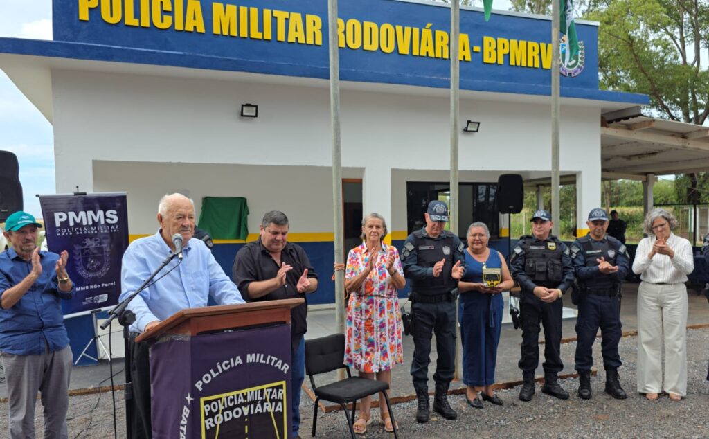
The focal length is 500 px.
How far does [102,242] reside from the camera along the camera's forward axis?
17.8 ft

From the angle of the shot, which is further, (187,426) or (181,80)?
(181,80)

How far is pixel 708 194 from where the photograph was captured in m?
17.6

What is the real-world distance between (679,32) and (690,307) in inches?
515

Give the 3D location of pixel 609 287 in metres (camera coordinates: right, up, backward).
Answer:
(2.45, -0.65, -4.80)

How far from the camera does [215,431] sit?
231 cm

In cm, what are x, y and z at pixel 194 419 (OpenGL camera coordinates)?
(-72, -90, -226)

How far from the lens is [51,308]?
3443 millimetres

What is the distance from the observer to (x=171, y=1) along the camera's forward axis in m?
6.21

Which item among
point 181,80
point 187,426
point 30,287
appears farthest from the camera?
point 181,80

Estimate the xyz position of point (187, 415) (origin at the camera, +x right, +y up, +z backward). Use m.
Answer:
(-0.75, -0.88, -2.25)

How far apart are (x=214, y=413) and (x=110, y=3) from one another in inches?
216

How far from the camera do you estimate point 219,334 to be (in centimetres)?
235

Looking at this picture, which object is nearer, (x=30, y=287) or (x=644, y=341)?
(x=30, y=287)

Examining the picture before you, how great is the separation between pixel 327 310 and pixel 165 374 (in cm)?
687

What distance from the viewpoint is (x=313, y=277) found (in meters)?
3.77

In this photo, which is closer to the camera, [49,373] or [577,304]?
[49,373]

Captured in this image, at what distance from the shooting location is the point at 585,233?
326 inches

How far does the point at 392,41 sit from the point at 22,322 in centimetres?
586

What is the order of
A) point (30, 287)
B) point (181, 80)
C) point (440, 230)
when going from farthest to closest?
point (181, 80), point (440, 230), point (30, 287)

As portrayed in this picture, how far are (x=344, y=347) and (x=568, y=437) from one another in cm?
192

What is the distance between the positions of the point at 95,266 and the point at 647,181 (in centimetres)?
1401

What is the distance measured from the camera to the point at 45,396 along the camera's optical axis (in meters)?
3.40
